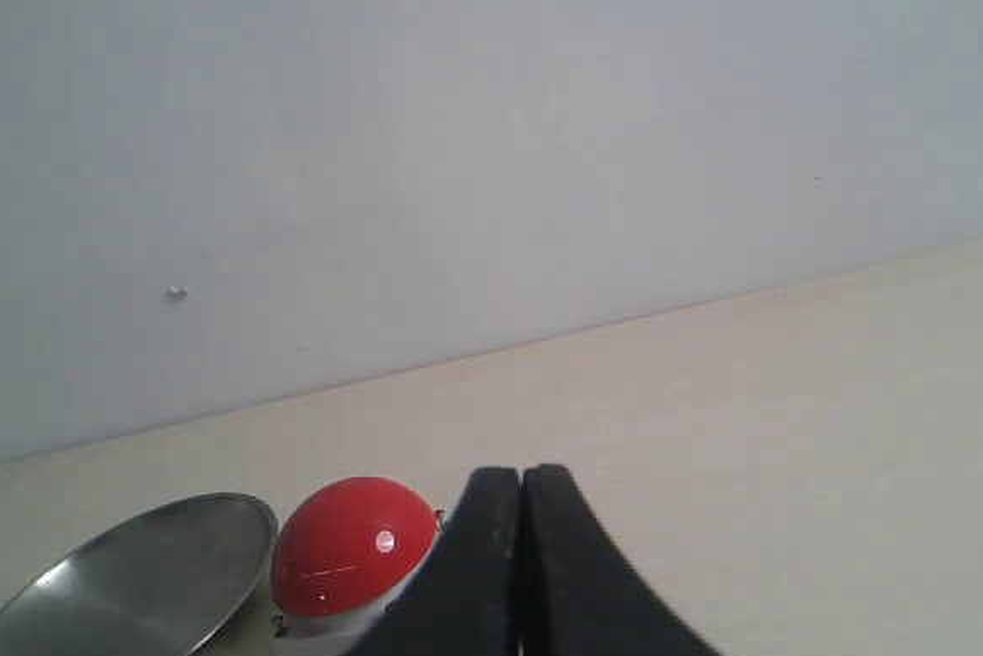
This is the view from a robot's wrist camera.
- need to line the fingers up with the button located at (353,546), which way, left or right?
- left
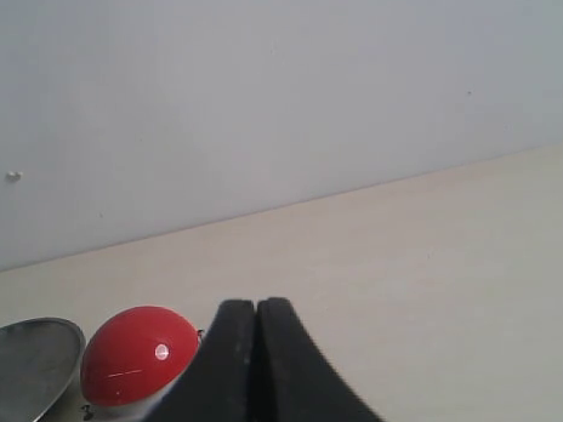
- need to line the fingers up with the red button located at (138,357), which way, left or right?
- left
